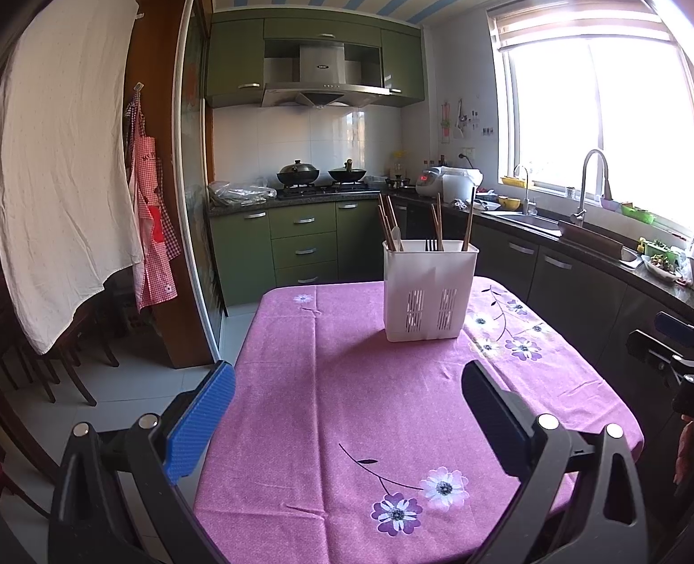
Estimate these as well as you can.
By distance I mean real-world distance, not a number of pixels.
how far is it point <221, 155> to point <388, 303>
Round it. around 215 centimeters
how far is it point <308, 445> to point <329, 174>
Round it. around 229 centimeters
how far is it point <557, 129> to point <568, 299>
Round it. around 116 centimeters
